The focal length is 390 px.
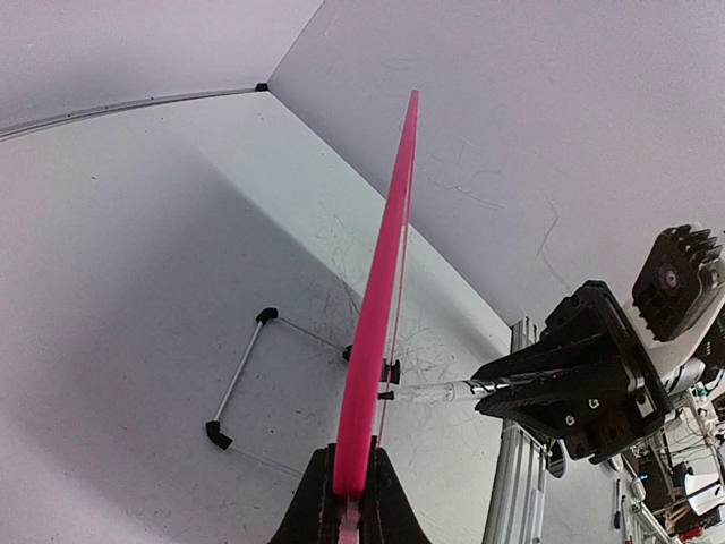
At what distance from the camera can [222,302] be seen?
0.366m

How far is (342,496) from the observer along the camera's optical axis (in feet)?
0.227

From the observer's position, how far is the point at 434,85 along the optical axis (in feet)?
2.126

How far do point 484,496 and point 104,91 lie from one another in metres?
0.730

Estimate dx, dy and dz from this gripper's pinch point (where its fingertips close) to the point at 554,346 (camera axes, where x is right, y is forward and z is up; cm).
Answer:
(10.6, 8.8, 0.9)

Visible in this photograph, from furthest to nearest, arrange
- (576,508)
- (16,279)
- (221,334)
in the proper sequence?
(576,508) > (221,334) > (16,279)

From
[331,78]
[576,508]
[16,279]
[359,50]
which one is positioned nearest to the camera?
[16,279]

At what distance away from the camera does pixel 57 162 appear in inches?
12.68

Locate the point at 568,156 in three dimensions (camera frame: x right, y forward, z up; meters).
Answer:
(0.389, 0.606, 0.195)

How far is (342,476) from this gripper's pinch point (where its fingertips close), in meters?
0.026

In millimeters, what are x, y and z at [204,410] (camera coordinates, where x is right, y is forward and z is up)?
(-122, 286, -120)

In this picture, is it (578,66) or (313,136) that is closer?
(578,66)

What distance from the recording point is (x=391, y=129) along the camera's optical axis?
71.0 cm

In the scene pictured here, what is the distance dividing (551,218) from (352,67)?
47.8 centimetres

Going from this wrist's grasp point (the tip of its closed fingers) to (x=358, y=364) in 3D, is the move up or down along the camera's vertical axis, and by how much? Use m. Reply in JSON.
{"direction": "up", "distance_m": 0.032}

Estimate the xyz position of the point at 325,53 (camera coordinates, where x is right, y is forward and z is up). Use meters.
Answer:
(-0.054, 0.695, 0.423)

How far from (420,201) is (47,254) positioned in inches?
24.98

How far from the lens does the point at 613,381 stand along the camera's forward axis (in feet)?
0.520

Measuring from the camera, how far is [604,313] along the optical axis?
18.8cm

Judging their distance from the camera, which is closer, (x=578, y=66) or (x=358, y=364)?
(x=358, y=364)

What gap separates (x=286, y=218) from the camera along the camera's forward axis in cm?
51.0

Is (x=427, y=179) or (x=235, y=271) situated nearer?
(x=235, y=271)

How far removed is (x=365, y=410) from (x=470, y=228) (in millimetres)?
701

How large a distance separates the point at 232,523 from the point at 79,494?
0.382 ft

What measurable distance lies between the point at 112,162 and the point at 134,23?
188mm

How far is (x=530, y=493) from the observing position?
442 mm

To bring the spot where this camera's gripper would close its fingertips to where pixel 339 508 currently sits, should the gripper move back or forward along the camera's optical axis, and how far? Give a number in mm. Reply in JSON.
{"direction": "back", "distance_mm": 25}
